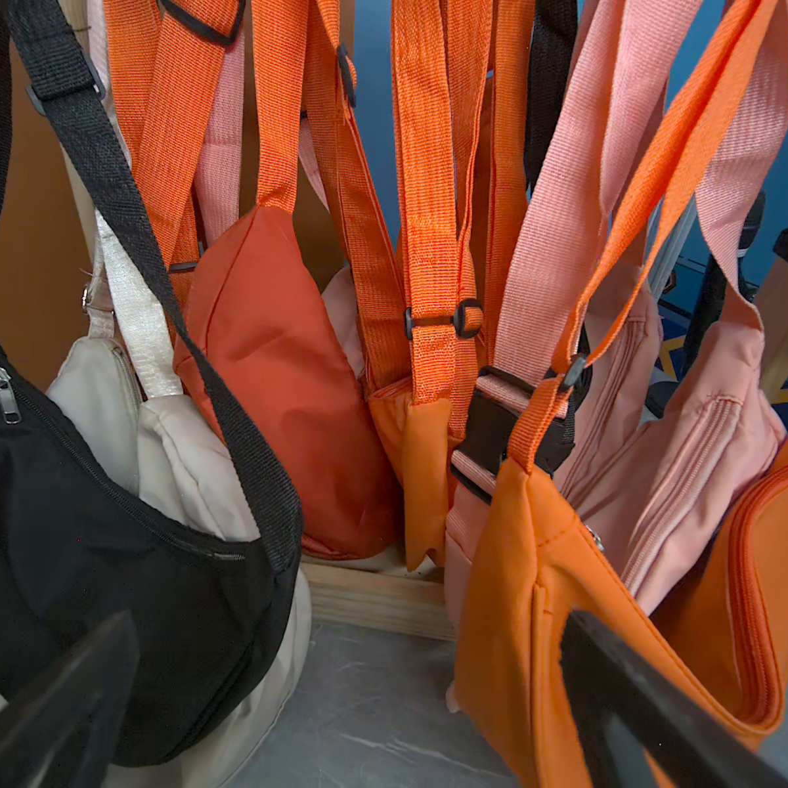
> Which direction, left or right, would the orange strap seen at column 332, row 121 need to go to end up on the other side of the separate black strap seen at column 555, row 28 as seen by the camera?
right
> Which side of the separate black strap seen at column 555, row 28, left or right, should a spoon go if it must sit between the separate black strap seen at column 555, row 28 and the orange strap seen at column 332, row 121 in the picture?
left
